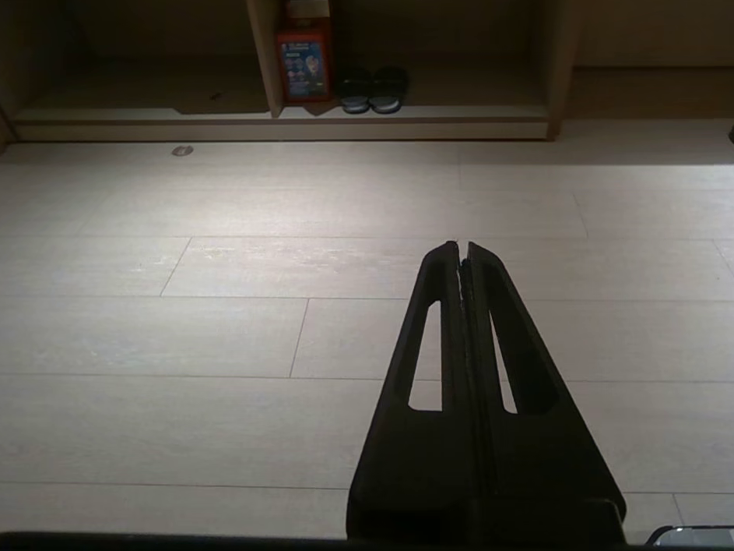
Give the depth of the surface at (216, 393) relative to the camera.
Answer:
I'd estimate 0.92 m.
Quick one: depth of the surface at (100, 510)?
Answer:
Roughly 0.79 m from the viewpoint.
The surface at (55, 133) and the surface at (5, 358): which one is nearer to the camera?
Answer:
The surface at (5, 358) is closer to the camera.
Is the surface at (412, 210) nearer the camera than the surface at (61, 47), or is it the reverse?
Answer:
I'd say the surface at (412, 210).
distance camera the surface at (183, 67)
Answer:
About 1.82 m from the camera.
